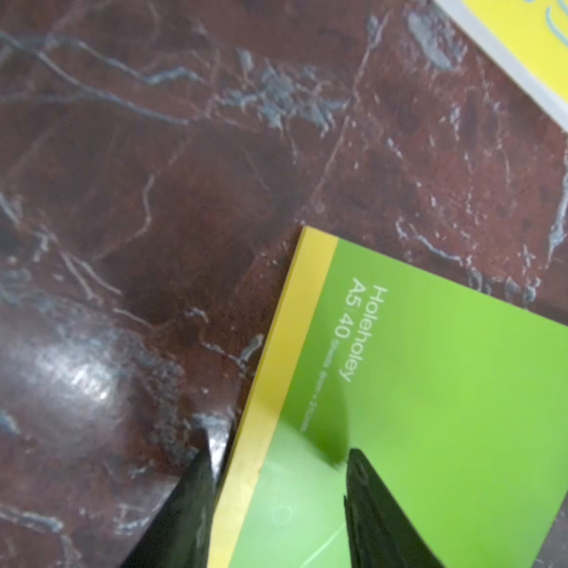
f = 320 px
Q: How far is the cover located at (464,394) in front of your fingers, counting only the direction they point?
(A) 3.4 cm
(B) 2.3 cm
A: (B) 2.3 cm
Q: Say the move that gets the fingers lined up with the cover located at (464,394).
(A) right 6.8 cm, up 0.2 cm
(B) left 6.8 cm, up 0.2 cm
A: (A) right 6.8 cm, up 0.2 cm
